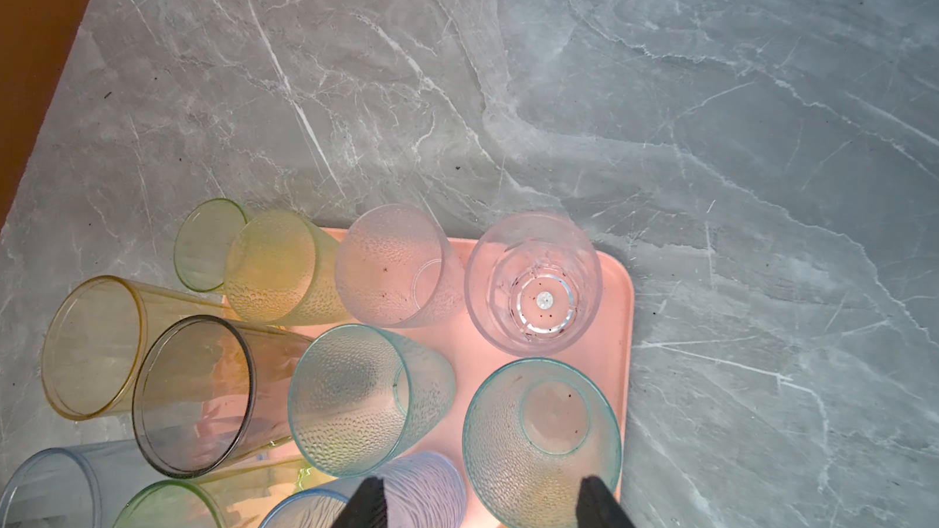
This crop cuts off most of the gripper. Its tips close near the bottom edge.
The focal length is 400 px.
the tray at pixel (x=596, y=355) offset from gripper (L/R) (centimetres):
right by 8
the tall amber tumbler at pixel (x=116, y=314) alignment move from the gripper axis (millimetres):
left by 244; down by 47
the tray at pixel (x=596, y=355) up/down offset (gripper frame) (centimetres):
down by 10
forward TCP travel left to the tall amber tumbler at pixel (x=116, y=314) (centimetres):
15
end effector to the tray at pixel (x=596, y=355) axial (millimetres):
186
